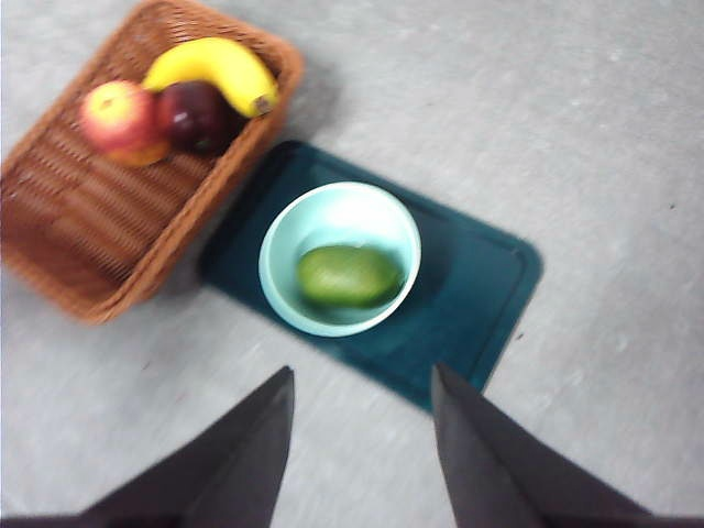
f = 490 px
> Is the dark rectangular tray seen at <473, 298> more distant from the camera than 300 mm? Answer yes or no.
yes
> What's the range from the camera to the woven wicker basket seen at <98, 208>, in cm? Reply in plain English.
In this image, the depth of the woven wicker basket seen at <98, 208> is roughly 47.3 cm.
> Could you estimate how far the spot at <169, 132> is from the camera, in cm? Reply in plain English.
The spot at <169, 132> is at a depth of 43.3 cm.
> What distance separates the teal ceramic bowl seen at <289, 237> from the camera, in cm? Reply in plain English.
The estimated depth of the teal ceramic bowl seen at <289, 237> from the camera is 39.7 cm.
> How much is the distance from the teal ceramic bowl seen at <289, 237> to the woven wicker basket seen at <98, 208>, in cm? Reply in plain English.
The straight-line distance between the teal ceramic bowl seen at <289, 237> and the woven wicker basket seen at <98, 208> is 20.9 cm.
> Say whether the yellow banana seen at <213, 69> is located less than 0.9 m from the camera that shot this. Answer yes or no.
yes
